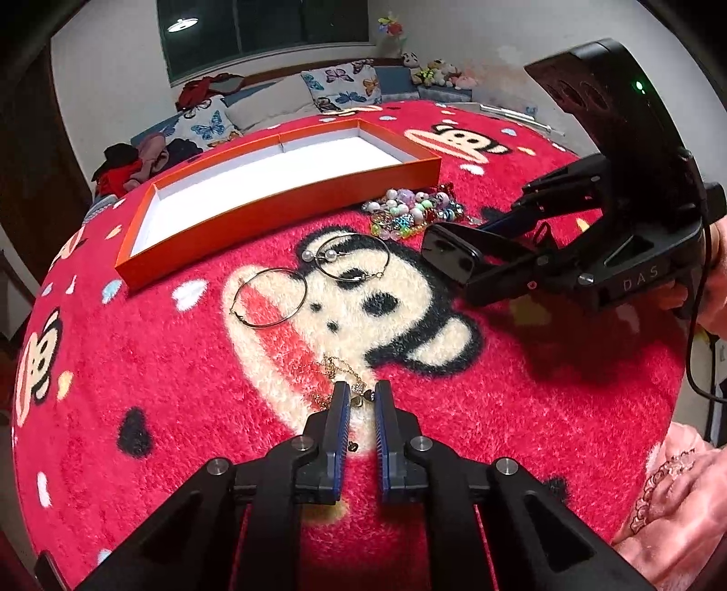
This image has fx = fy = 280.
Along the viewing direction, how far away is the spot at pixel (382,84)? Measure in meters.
About 1.631 m.
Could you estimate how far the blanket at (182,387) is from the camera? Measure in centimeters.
About 13.0 cm.
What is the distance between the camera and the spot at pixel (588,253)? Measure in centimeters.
About 9.3 cm.
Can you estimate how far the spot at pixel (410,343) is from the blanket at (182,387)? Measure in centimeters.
About 13.0 cm.
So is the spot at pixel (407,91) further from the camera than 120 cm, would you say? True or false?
True.
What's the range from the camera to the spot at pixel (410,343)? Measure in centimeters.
About 14.3 cm.
